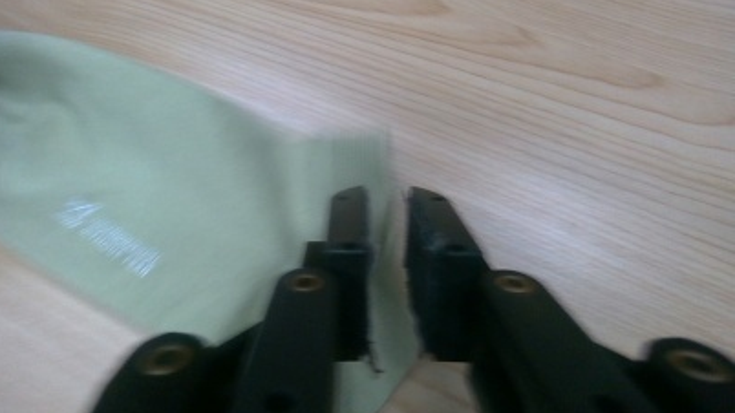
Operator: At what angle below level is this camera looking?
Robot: approx. 75 deg
